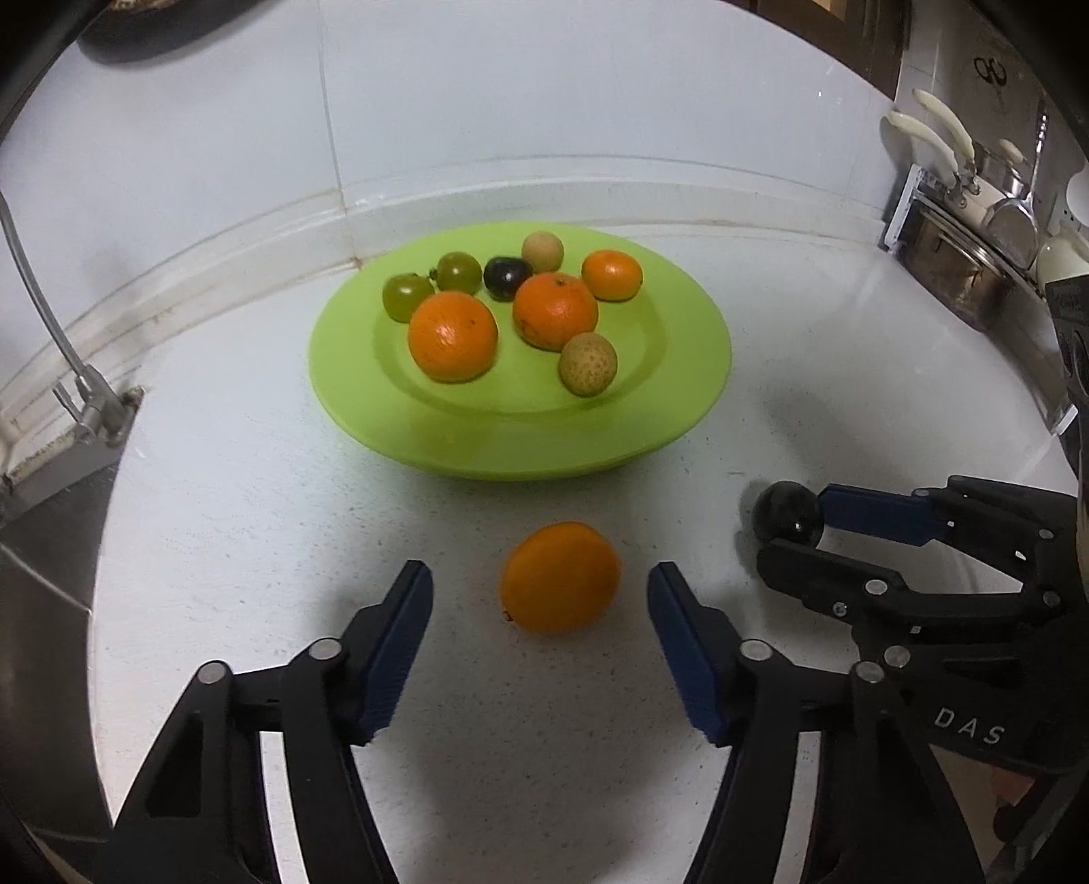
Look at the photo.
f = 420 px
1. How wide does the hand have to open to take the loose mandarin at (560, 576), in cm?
It measures about 3.7 cm.
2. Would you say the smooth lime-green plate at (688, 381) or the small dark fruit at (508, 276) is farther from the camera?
I'd go with the small dark fruit.
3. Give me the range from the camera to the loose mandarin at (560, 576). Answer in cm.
Roughly 11.3 cm.
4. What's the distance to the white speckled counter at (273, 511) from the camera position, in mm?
About 148 mm from the camera.
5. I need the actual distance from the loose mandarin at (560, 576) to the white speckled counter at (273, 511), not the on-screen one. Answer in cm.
Close to 12.3 cm.
